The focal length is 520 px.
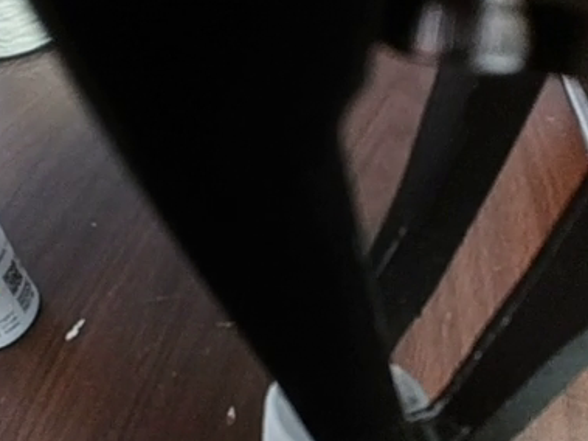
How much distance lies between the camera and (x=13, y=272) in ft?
0.508

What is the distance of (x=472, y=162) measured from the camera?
3.05 inches

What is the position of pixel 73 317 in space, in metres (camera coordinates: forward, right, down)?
(0.165, -0.075, 0.032)

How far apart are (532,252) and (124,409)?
14.2 cm

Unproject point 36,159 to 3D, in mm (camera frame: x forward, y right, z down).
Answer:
(252, -136, -34)

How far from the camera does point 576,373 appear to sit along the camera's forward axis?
0.165 feet

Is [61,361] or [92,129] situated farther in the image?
[92,129]

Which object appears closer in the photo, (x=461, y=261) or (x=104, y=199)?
(x=461, y=261)

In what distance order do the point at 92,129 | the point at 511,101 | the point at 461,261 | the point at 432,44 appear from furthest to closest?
the point at 92,129, the point at 461,261, the point at 511,101, the point at 432,44

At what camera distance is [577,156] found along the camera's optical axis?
21.0cm

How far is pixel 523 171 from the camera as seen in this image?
0.203 metres

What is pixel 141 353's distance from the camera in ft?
0.497

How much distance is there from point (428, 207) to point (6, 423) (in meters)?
0.137

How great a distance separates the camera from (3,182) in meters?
0.239

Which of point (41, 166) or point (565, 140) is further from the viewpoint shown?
point (41, 166)

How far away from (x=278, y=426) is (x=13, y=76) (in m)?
0.389

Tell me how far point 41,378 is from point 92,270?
4.7cm

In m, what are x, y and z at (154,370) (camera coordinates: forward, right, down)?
(0.146, -0.042, 0.044)

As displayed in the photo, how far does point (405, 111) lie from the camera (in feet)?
0.811

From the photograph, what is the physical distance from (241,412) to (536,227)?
12.2cm

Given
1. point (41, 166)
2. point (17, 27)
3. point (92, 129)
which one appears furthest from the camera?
point (17, 27)

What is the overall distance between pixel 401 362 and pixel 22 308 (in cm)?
12.4

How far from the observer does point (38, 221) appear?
210 millimetres
